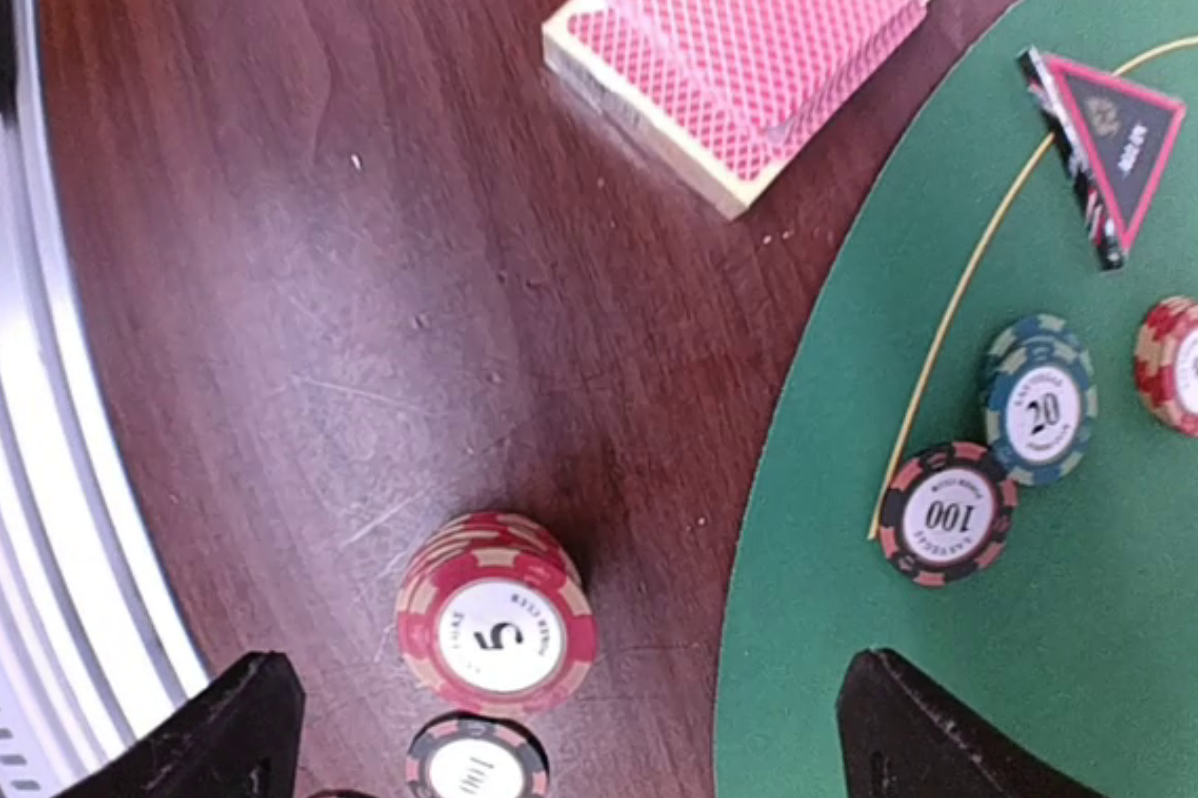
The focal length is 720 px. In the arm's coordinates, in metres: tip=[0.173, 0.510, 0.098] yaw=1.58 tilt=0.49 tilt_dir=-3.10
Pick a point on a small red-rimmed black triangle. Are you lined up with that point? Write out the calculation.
Small red-rimmed black triangle: at (1119, 127)
Where the gripper would land: (574, 607)
Error right in the picture ≈ 0.164 m
Error up in the picture ≈ 0.114 m
Picture right, in the arm's axes = (cos(yaw), sin(yaw)) = (cos(1.58), sin(1.58)) = (-0.009, 1.000)
Picture up, in the arm's axes = (-sin(yaw), cos(yaw)) = (-1.000, -0.009)
Move = error right * picture right + error up * picture up = 0.164 * (-0.009, 1.000) + 0.114 * (-1.000, -0.009) = (-0.115, 0.163) m
New position = tip + move = (0.173, 0.510) + (-0.115, 0.163) = (0.058, 0.673) m
Length of the move = sqrt((-0.115)^2 + 0.163^2) = 0.199 m
Lined up (within 0.02 m)? 0.199 >= 0.02, so no
